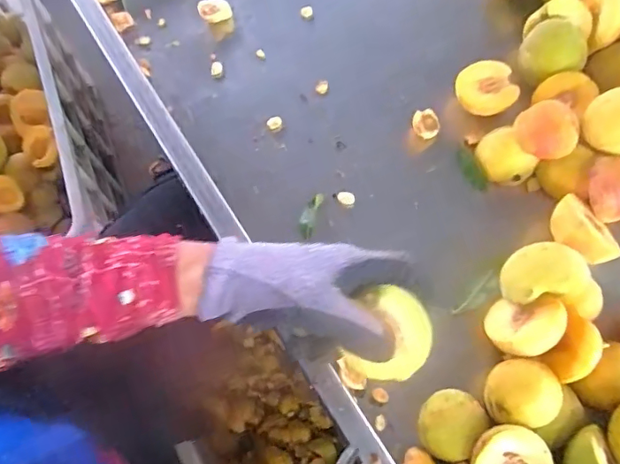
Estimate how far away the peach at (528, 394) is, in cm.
39.8
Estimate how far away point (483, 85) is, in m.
0.478
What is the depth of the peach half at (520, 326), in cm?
42.1
